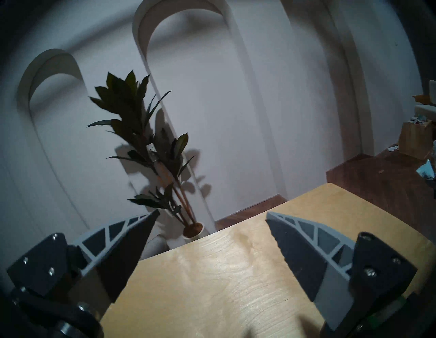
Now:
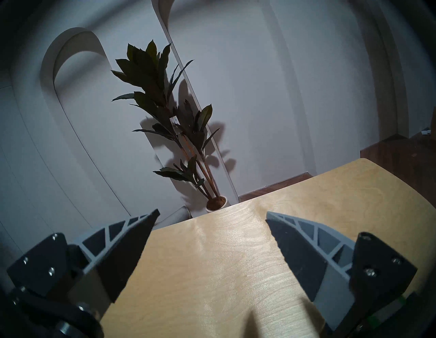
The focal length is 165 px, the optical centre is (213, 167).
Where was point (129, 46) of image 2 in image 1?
[109, 74]
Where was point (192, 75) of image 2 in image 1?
[169, 105]
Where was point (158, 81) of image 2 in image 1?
[135, 110]
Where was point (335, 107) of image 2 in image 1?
[301, 134]
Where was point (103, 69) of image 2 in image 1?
[80, 94]
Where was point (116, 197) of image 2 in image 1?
[86, 226]
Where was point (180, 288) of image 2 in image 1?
[169, 319]
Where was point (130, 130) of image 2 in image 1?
[105, 157]
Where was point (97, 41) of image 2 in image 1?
[75, 64]
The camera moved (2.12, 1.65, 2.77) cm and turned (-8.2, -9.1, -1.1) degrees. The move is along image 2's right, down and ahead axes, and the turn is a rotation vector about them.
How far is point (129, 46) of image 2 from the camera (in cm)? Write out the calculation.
In image 1: (109, 74)
Lens distortion: too large to triangulate
Estimated depth: about 79.4 cm
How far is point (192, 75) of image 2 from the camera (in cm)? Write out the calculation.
In image 1: (169, 105)
Lens distortion: small
With the camera's turn undone = (169, 105) rotated by (8.2, 9.1, 1.1) degrees = (196, 78)
Disparity in x = 196 - 192 = 4 px, too small to triangulate
Estimated depth: about 135.5 cm
